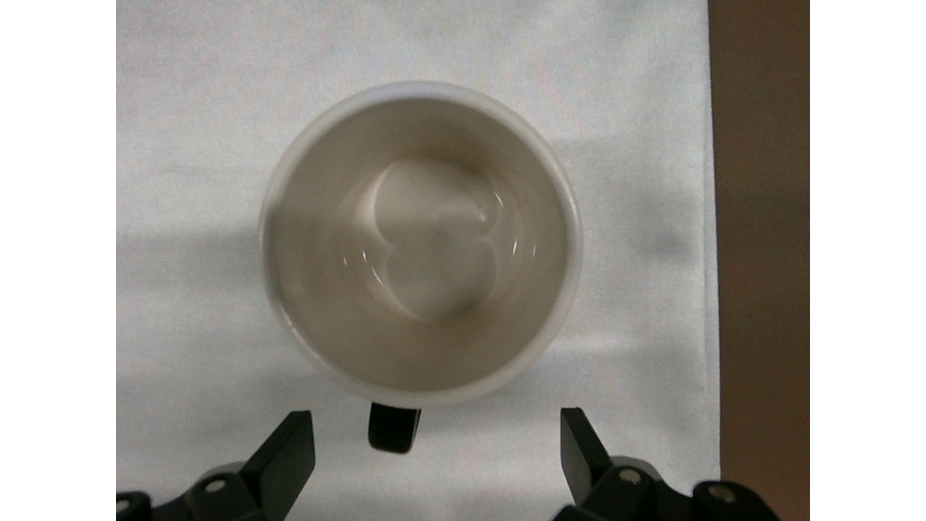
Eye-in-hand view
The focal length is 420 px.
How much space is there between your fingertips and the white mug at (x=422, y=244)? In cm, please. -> roughly 8.0 centimetres
